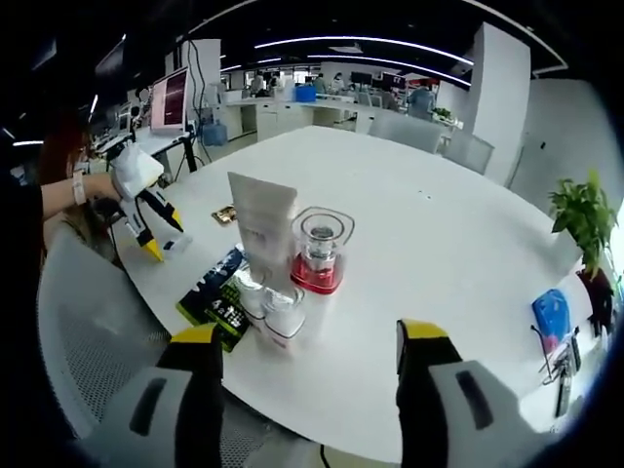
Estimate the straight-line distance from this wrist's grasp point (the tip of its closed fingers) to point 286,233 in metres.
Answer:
0.06

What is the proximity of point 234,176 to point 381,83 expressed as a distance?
16.475ft

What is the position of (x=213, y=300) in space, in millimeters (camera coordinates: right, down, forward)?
(-136, 95, 254)

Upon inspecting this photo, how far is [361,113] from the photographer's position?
2016mm

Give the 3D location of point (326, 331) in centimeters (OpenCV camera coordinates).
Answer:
(2.0, 12.2, 23.4)

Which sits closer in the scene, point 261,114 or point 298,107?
point 298,107

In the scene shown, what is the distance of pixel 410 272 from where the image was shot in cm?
30.7

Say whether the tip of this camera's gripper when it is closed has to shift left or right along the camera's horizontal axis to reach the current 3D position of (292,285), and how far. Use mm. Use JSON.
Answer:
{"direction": "left", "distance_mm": 24}

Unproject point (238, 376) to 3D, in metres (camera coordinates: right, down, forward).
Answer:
(-0.082, 0.163, 0.181)

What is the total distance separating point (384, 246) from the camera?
1.160 ft

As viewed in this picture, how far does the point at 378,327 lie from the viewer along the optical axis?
0.779 ft

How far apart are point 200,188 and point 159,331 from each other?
0.41m

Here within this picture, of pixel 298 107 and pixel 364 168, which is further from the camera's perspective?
pixel 298 107

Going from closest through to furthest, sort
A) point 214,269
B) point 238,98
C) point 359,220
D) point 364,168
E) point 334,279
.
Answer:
1. point 334,279
2. point 214,269
3. point 359,220
4. point 364,168
5. point 238,98

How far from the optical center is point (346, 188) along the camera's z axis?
510 millimetres

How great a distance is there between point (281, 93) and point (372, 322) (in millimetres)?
3056

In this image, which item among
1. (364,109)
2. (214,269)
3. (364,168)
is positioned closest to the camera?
(214,269)

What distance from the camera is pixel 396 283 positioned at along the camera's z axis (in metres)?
0.29

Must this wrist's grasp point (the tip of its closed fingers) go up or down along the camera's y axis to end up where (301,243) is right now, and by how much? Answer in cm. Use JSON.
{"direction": "up", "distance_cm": 4.9}

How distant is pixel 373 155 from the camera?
739 mm

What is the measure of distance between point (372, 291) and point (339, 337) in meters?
0.09

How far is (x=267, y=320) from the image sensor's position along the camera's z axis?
0.15 metres

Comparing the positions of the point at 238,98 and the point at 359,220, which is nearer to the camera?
the point at 359,220

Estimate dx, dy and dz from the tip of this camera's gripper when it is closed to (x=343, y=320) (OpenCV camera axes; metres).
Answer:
(0.032, 0.057, 0.118)

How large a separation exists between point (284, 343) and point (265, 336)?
28mm

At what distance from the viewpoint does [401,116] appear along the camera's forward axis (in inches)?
40.30

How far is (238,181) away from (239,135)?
389.7 cm
